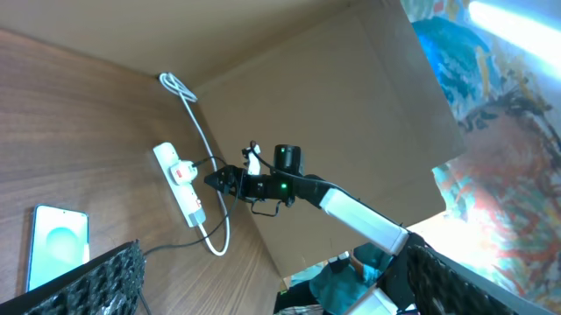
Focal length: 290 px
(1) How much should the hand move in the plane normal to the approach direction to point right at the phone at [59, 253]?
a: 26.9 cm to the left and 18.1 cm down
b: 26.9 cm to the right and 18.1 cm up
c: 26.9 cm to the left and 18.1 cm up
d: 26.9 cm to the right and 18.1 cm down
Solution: a
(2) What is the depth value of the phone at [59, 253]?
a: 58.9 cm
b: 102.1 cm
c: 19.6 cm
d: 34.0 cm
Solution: d
